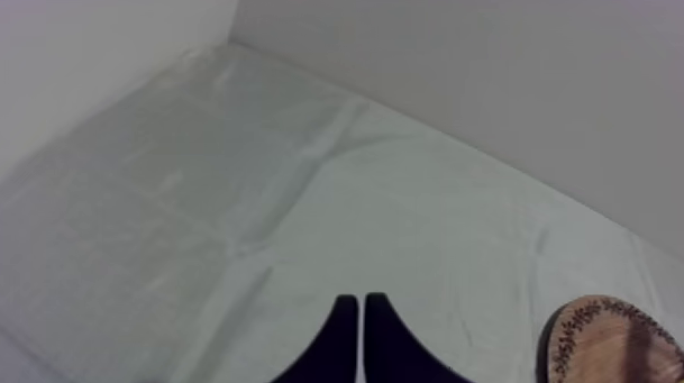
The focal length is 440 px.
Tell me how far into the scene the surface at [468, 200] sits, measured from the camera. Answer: 20.4 inches
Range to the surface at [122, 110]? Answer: 18.9 inches
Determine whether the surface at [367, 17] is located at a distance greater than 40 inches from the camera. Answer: No
